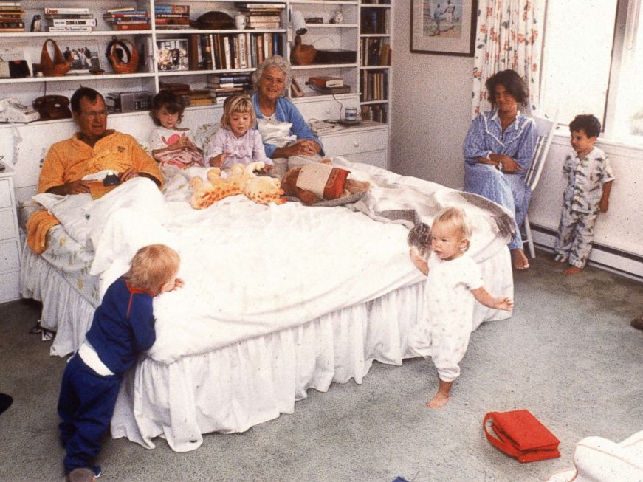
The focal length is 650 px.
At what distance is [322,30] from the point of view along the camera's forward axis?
203 inches

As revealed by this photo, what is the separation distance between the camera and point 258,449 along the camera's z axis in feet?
7.73

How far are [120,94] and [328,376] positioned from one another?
2.37 meters

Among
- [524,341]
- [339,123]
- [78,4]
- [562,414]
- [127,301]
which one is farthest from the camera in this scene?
[339,123]

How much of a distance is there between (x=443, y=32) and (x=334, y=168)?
2177 mm

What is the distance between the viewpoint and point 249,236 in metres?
2.79

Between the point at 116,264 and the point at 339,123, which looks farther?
the point at 339,123

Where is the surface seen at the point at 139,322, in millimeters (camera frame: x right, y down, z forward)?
(-603, 269, 2149)

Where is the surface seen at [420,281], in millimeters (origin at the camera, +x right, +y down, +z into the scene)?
(448, 184, 2922)

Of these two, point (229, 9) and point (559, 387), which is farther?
point (229, 9)

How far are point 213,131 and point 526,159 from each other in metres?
2.00

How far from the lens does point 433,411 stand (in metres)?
2.59

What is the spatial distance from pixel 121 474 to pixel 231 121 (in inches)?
82.6

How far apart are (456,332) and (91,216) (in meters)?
1.70

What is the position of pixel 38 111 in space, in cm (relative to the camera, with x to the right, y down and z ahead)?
(-165, -75, 378)

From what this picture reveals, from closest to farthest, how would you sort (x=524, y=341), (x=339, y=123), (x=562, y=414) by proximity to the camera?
(x=562, y=414) → (x=524, y=341) → (x=339, y=123)

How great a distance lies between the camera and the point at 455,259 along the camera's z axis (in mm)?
2507

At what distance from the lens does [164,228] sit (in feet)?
8.97

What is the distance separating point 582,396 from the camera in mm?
2671

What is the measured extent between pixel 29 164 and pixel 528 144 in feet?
9.83

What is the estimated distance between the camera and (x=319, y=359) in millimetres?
2698

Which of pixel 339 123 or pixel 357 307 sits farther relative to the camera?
pixel 339 123

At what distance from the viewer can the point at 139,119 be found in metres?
4.06
